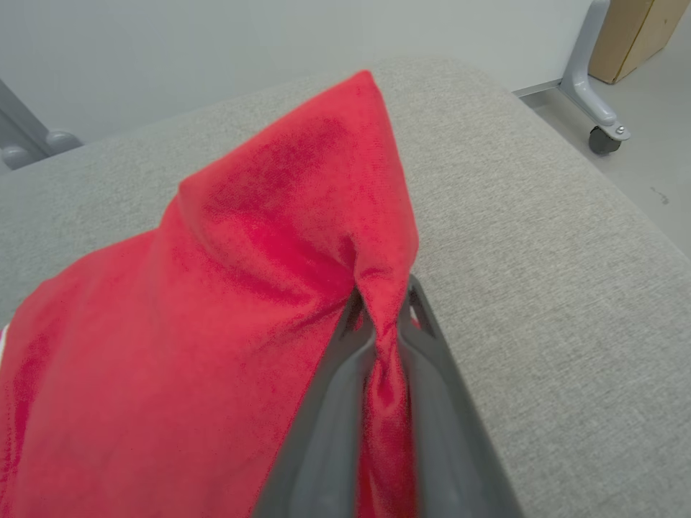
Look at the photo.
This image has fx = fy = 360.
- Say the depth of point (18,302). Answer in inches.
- 8.2 inches.
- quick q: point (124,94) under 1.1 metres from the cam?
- Yes.
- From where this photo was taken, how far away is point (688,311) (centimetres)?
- 17.3 centimetres.
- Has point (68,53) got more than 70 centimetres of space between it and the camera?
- No.
